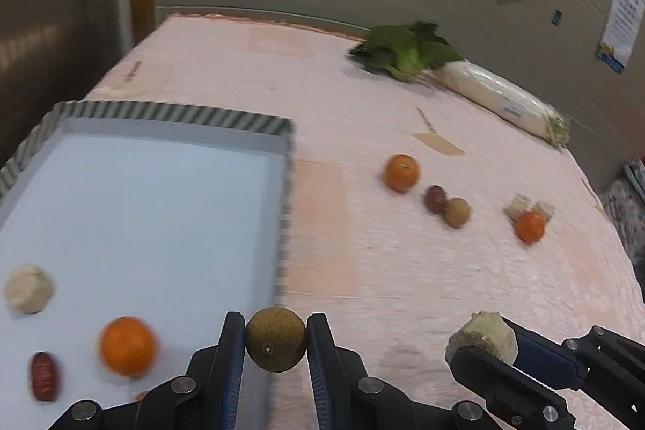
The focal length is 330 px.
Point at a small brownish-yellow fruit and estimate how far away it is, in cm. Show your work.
Pixel: (276, 330)
Edge pixels: (275, 306), (275, 372)
Span in pixels = 372 − 306 = 66 px
Actual span ≈ 2.4 cm
Depth = focal length × actual span ÷ span in pixels = 330 × 2.4 ÷ 66 = 12.0 cm
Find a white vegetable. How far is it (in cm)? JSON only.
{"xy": [470, 80], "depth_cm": 43.1}
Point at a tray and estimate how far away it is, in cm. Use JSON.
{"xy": [151, 211], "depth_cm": 23.0}
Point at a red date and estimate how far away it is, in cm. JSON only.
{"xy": [43, 366], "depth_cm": 14.0}
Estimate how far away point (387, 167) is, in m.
0.277
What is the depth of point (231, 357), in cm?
9.2
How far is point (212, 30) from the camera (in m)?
0.472
